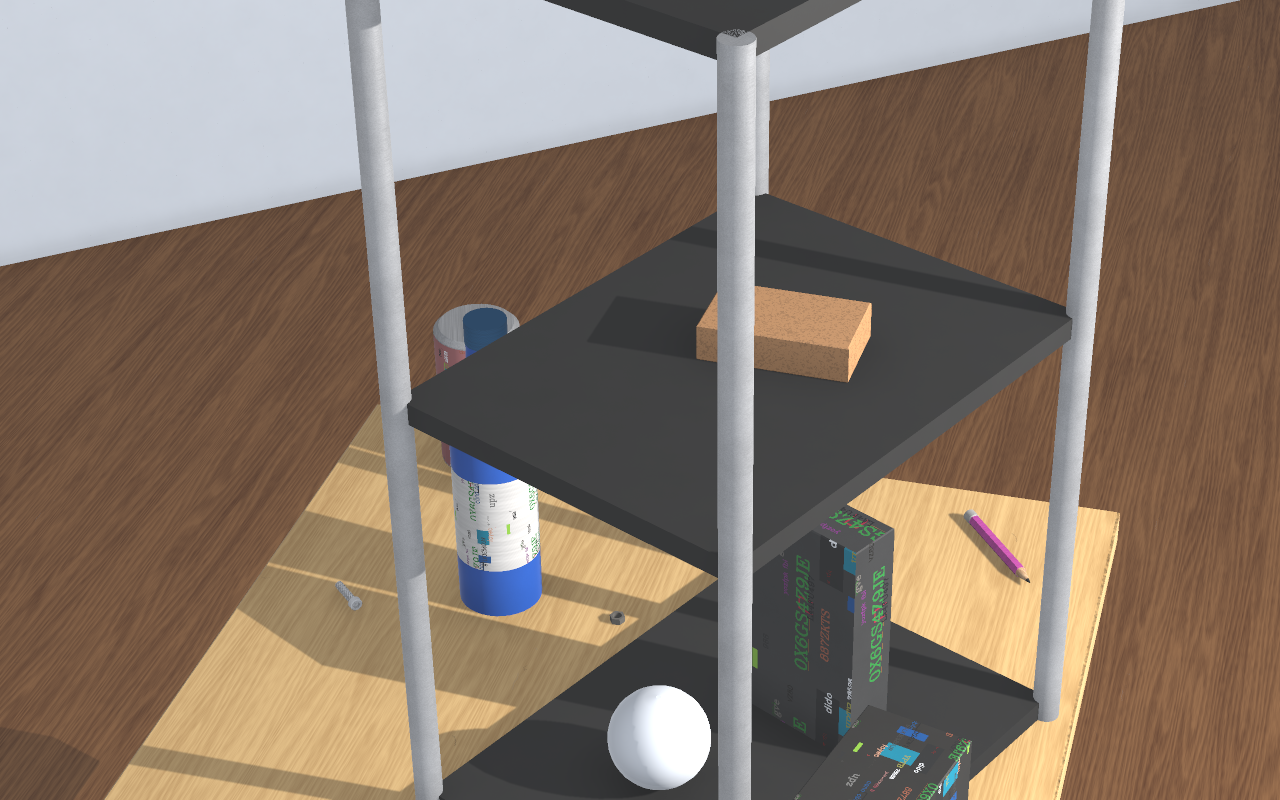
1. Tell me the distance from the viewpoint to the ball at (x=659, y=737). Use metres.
1.58 m from the camera.
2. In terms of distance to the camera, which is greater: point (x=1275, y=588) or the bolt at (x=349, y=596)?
Point (x=1275, y=588) is more distant.
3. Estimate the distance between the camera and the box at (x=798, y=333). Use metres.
Approximately 1.47 m.
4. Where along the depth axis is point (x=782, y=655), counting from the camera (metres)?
Point (x=782, y=655) sits about 1.64 m away.
